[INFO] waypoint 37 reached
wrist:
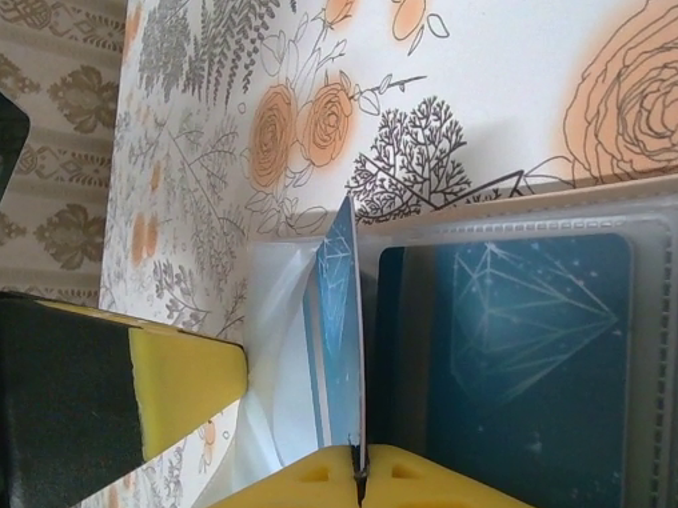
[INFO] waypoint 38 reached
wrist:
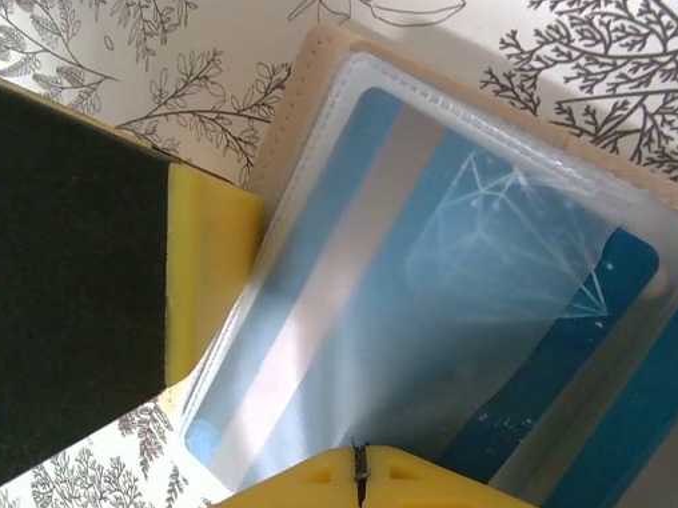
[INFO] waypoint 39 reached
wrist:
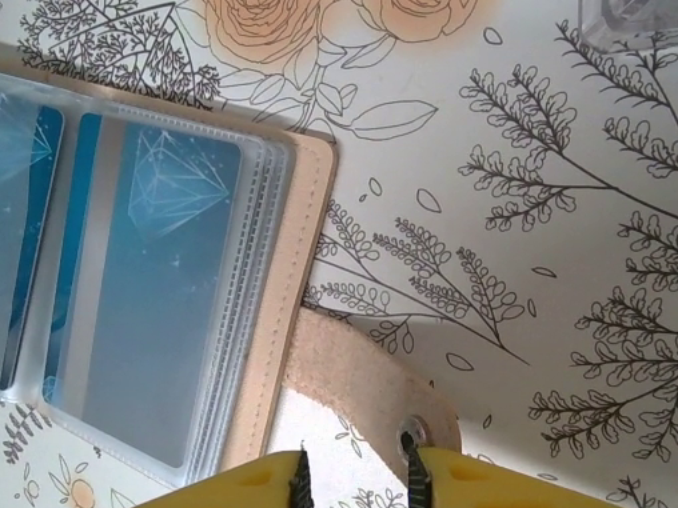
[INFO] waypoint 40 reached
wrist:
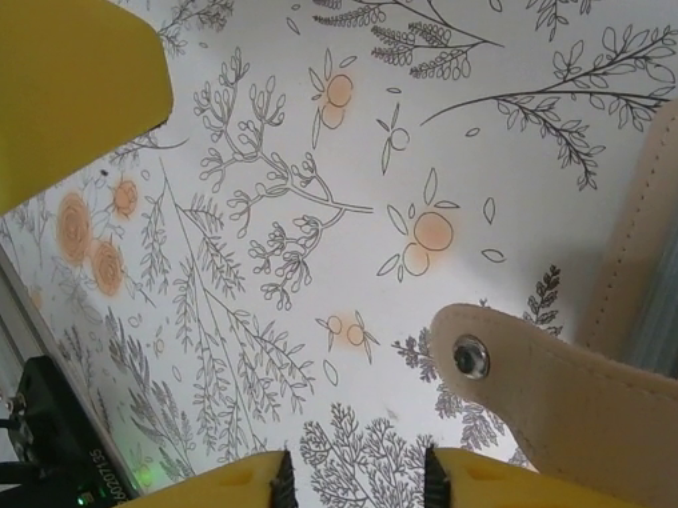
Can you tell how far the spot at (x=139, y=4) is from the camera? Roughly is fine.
I'd say 24 cm.
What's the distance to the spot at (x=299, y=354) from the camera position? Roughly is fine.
Roughly 19 cm.
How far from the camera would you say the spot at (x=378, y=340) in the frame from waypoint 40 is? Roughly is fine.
The depth is 17 cm.
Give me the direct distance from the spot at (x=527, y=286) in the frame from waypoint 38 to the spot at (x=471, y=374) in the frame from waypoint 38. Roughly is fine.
I get 2 cm.
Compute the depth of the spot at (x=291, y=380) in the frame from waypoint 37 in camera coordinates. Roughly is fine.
That's 15 cm.
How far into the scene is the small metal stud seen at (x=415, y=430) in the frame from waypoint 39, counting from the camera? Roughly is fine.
Maybe 11 cm.
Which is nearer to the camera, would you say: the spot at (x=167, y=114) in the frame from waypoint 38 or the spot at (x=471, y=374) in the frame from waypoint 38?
The spot at (x=471, y=374) in the frame from waypoint 38, I think.
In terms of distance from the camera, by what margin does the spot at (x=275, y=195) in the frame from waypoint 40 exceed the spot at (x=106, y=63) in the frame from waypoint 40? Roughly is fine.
The gap is 11 cm.
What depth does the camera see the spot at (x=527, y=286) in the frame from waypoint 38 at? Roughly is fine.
I'd estimate 8 cm.
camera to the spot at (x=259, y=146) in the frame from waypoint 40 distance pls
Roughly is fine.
Close to 20 cm.
